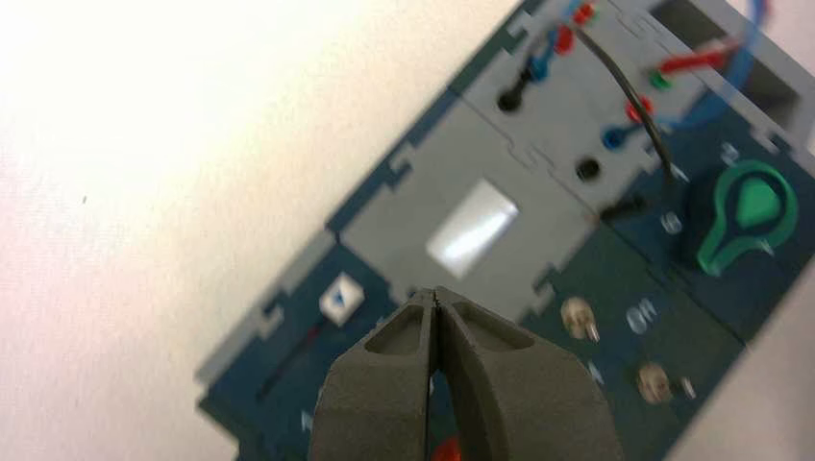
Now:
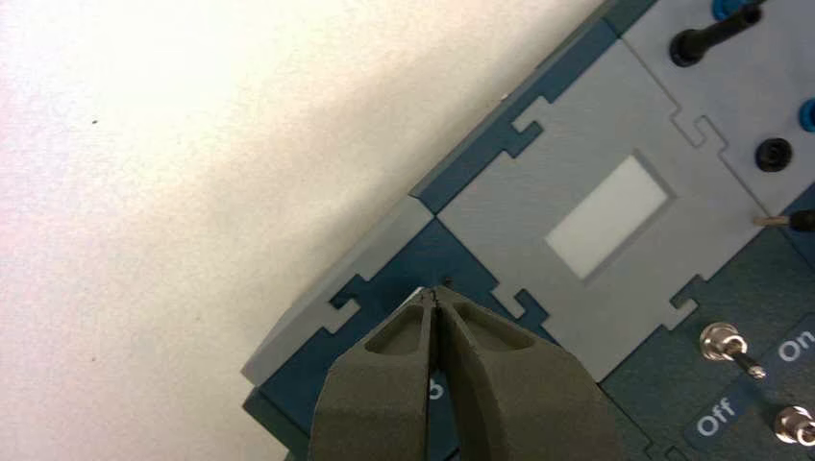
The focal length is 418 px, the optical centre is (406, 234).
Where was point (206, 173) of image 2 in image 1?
[174, 233]
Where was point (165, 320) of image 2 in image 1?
[143, 361]
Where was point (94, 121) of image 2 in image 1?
[84, 200]
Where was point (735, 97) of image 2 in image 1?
[552, 131]
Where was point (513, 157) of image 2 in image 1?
[393, 190]
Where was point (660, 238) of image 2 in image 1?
[515, 239]
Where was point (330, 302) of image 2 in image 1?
[263, 314]
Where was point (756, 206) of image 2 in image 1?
[584, 207]
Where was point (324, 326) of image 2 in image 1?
[259, 334]
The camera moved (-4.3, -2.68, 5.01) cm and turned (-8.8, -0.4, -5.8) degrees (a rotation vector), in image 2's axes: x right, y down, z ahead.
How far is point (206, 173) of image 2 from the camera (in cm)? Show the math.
Same point in image 1: (174, 233)
Lens distortion: small
Corrected for the turn = (174, 233) rotated by (8.8, 0.4, 5.8) degrees = (179, 145)
Shift in y = 145 - 173 = -28 px
Pixels from centre = 145 - 234 = -89 px
Depth = (focal length * move down - pixels from centre * move ahead) / shift = (418 * (-2.68) - (-89) * 5.01) / (-28) = (-1120.24 - (-445.89)) / (-28) = -674.35 / (-28) = 24.1 cm
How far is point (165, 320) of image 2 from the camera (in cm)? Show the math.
Same point in image 1: (143, 361)
Lens distortion: small
Corrected for the turn = (143, 361) rotated by (8.8, 0.4, 5.8) degrees = (147, 267)
Shift in y = 267 - 320 = -53 px
Pixels from centre = 267 - 234 = 33 px
Depth = (focal length * move down - pixels from centre * move ahead) / shift = (418 * (-2.68) - 33 * 5.01) / (-53) = (-1120.24 - 165.33) / (-53) = -1285.57 / (-53) = 24.3 cm
